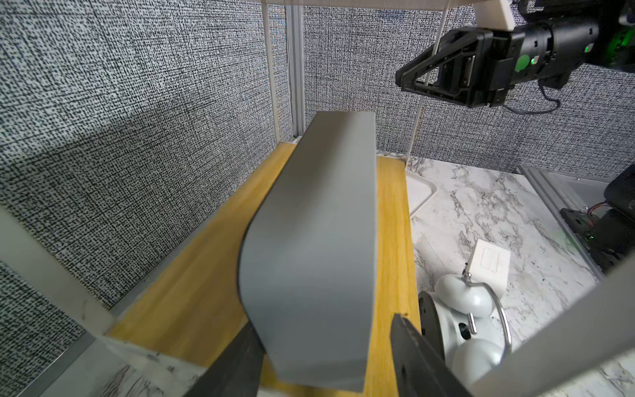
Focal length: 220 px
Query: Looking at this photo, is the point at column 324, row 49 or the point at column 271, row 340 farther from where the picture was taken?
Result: the point at column 324, row 49
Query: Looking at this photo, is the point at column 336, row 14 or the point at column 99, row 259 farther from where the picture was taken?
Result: the point at column 336, row 14
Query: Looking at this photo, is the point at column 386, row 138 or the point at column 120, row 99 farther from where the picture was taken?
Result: the point at column 386, row 138
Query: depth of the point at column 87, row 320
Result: I'd estimate 12.7 cm.
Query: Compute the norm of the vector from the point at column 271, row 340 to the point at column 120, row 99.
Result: About 38.7 cm, straight-line.
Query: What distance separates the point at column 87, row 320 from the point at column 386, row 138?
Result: Around 75.7 cm.
